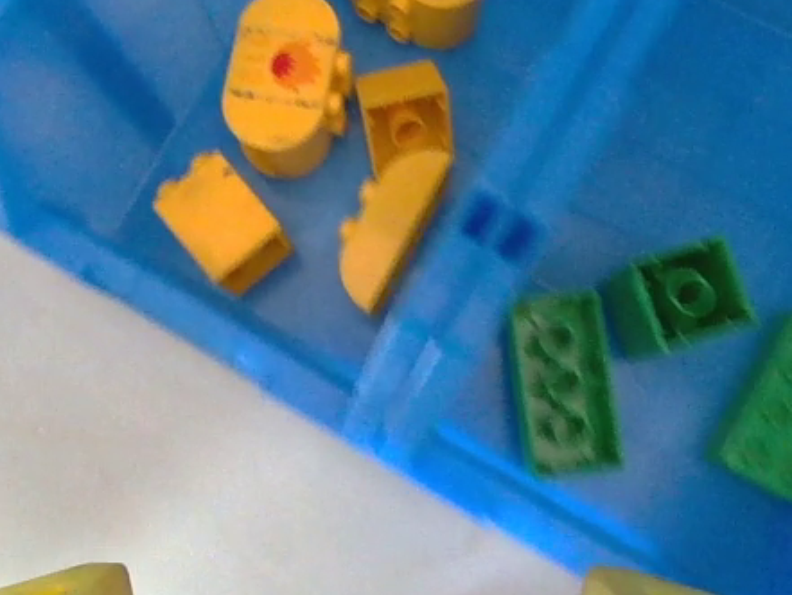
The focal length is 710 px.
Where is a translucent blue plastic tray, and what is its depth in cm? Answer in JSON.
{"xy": [668, 81], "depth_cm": 27.8}
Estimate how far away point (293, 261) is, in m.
0.283
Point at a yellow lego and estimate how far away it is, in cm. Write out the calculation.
Position in the image: (211, 207)
Endpoints: (184, 178), (264, 275)
Apparent size = sqrt((264 - 184)^2 + (275 - 178)^2) = 126 px
Actual size: about 4.8 cm
Distance from the camera = focal length * actual size / apparent size = 710 * 4.8 / 126 = 27.0 cm
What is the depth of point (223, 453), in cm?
28.0
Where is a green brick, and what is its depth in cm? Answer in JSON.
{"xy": [789, 426], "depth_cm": 24.3}
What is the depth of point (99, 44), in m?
0.225
